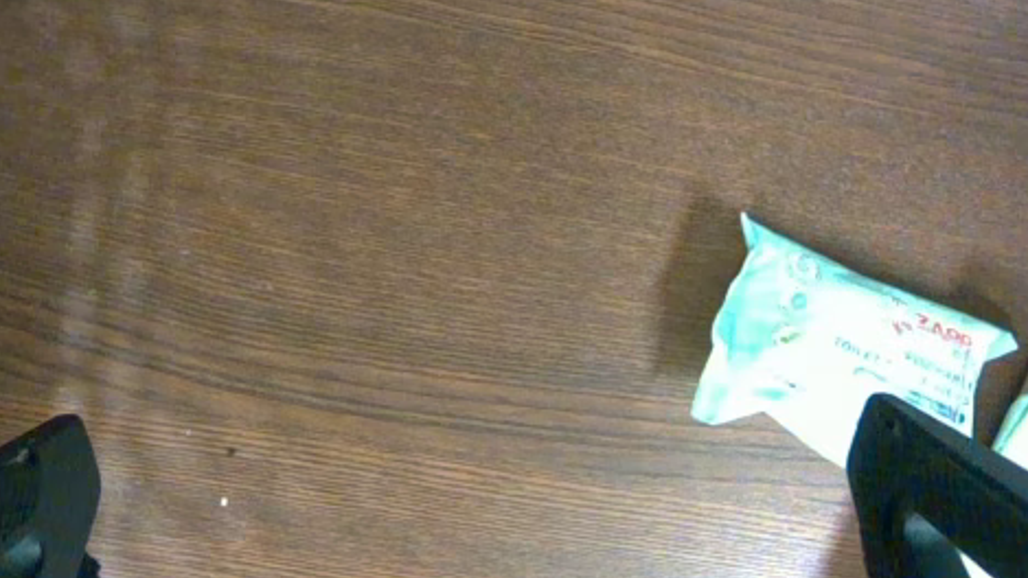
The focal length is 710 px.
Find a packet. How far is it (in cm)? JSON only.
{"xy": [829, 338], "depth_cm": 26.3}
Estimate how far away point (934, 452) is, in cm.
7.6
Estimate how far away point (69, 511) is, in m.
0.082
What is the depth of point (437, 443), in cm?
28.3
